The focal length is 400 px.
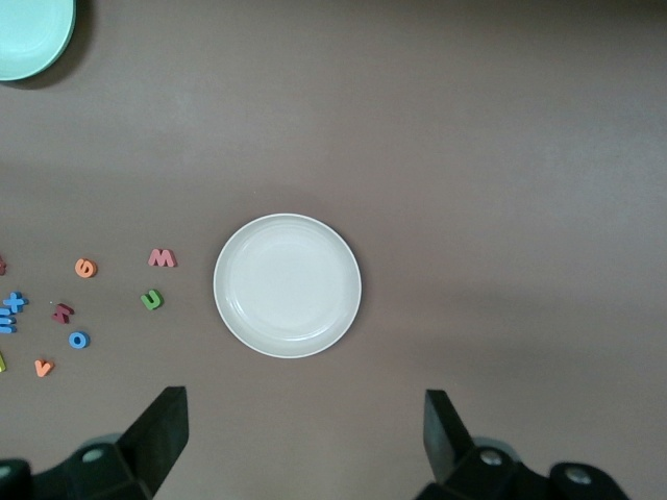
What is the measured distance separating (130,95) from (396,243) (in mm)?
407

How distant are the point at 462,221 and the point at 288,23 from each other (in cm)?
34.3

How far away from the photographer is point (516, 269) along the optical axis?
549 mm

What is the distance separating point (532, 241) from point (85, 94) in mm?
632

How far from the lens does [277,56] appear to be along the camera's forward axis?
1.704ft

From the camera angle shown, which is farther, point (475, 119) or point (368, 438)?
point (368, 438)

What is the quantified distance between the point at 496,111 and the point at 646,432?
0.51m

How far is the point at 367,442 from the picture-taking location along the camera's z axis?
597mm

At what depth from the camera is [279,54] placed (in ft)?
1.70

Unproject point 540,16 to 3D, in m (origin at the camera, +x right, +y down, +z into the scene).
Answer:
(0.256, -0.296, 0.501)

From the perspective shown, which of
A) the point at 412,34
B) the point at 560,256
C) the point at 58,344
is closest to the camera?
the point at 412,34

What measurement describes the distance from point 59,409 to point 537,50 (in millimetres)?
845

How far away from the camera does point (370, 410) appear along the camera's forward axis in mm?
589

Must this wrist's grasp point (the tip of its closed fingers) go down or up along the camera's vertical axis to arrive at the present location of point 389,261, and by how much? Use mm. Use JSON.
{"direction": "up", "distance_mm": 46}

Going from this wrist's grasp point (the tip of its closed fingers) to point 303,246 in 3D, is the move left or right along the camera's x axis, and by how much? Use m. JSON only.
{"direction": "left", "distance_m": 0.033}

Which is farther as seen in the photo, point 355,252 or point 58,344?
point 58,344

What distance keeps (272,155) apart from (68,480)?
0.48 meters

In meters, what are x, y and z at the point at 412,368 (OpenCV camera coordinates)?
(0.109, 0.167, 0.576)

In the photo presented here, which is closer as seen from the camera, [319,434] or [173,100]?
[173,100]

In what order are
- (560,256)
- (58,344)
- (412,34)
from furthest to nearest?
1. (58,344)
2. (560,256)
3. (412,34)

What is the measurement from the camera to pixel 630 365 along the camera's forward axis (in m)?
0.56

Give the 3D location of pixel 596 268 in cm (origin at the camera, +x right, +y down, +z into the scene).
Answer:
(35.5, 2.3, 54.5)

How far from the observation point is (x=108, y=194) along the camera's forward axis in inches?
21.83

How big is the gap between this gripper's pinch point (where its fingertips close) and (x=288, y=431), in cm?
48.7

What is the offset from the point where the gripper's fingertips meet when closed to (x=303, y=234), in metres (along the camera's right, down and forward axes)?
(-0.033, -0.082, 0.380)

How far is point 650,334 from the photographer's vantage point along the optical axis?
21.86 inches

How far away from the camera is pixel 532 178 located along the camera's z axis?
531mm
